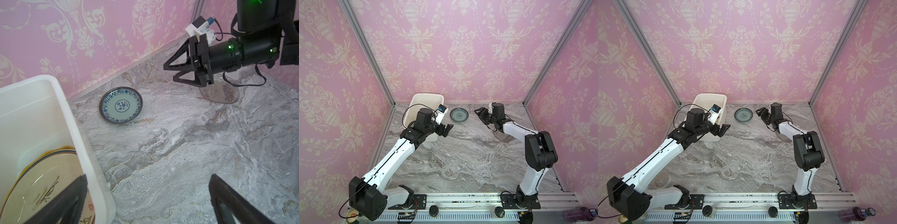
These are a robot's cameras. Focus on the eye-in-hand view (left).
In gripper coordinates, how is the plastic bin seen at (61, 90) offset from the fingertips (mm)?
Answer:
Go 177 mm to the left, 4 mm up and 184 mm forward.
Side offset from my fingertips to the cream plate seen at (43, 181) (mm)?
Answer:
227 mm to the left to line up with the cream plate seen at (43, 181).
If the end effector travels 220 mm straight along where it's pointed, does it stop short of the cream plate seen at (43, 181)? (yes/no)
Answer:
No
